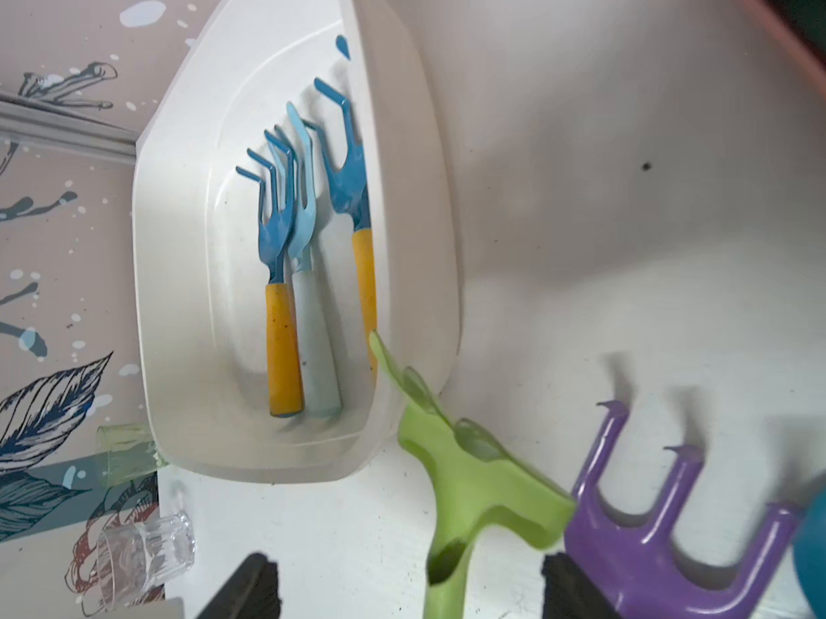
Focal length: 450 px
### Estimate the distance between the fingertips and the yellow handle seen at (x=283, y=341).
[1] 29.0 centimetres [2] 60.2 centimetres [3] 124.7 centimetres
1

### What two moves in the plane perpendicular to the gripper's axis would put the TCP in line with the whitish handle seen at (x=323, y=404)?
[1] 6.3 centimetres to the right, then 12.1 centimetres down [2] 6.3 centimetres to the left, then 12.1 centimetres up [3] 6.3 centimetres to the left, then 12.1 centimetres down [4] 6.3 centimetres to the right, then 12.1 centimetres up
3

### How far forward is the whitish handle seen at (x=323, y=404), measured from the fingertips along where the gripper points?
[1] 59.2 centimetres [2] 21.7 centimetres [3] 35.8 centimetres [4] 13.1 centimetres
2

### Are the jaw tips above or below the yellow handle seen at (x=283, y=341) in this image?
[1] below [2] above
1

